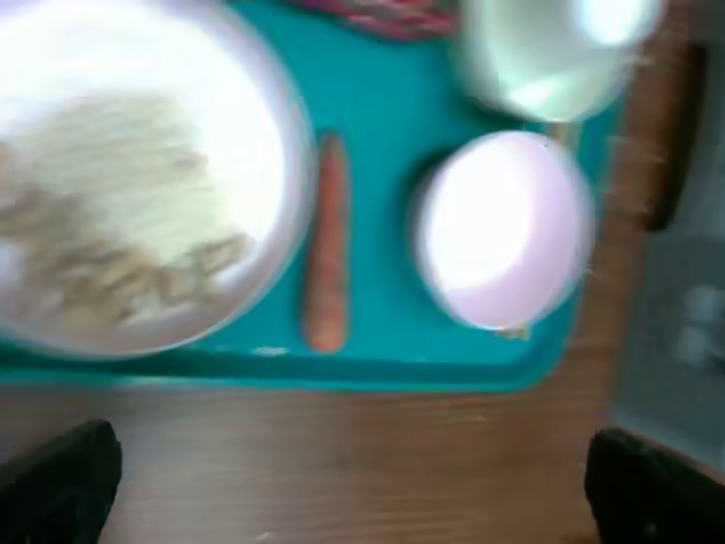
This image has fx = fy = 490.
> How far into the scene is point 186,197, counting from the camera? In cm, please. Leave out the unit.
26.2
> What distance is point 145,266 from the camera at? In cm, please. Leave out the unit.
25.8
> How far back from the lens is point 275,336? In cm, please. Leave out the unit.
29.9
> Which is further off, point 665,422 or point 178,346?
point 665,422
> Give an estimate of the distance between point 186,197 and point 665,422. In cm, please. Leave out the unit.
38.7
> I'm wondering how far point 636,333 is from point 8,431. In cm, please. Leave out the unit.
44.6
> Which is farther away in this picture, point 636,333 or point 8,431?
point 636,333
